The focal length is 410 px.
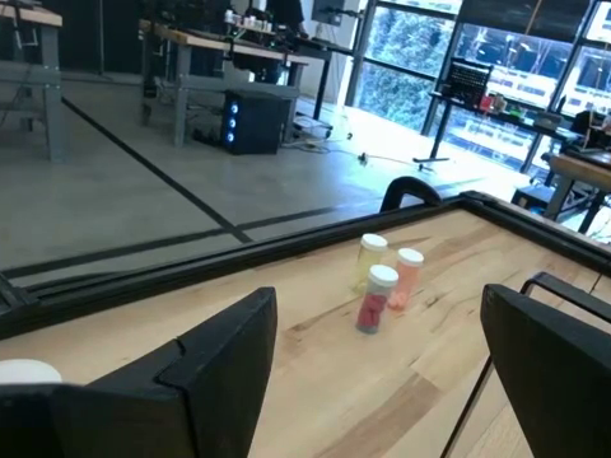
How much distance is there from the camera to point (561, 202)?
1.73 meters

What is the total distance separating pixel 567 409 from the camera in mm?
68

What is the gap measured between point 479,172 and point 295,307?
3.94 m

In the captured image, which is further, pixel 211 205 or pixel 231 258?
pixel 211 205

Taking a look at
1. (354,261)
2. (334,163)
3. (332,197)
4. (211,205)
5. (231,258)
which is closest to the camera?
(231,258)

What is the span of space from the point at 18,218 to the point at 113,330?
74.59 inches

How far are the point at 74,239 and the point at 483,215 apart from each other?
1683mm

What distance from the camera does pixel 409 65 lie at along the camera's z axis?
4269mm

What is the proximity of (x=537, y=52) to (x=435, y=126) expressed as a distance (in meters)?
1.12

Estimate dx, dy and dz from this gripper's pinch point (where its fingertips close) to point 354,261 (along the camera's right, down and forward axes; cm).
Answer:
(4.1, 2.0, 39.3)

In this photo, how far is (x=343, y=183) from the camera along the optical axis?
3.11 metres

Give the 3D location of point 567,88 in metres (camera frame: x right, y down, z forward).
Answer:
(2.277, -1.228, 3.391)

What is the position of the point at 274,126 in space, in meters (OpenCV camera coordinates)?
(-0.242, -0.817, 3.327)

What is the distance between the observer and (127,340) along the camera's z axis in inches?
12.66

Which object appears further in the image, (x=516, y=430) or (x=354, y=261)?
(x=354, y=261)

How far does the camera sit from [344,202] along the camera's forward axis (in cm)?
276.6

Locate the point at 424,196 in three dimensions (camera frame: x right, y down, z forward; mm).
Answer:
(215, -59, 730)

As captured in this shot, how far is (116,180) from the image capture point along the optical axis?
242.5 cm

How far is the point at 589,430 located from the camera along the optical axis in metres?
0.06

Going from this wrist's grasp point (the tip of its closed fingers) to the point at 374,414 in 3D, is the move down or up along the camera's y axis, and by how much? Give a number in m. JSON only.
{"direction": "down", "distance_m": 0.116}

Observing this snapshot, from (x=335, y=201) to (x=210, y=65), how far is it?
4.907 feet

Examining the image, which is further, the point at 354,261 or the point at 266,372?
the point at 354,261

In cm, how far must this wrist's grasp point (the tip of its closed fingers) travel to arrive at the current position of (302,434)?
20.1

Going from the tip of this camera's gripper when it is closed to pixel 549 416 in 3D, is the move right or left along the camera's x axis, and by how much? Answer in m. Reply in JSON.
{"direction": "right", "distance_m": 0.026}

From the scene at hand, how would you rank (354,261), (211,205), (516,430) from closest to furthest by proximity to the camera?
(516,430) → (354,261) → (211,205)

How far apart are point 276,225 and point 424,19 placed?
3.00 m

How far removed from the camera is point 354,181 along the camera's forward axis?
3221mm
